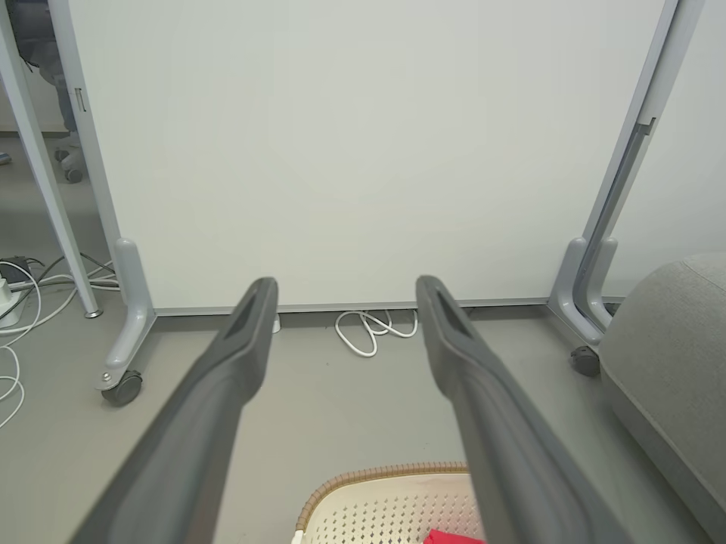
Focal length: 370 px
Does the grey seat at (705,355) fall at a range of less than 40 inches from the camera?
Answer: yep
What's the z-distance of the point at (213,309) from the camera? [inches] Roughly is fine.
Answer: roughly 31 inches
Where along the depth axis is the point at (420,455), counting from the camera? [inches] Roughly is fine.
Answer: roughly 24 inches
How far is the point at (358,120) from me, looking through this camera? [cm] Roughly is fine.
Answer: roughly 63 centimetres
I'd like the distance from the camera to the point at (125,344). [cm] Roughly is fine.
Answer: roughly 68 centimetres
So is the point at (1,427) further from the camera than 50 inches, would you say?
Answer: nope
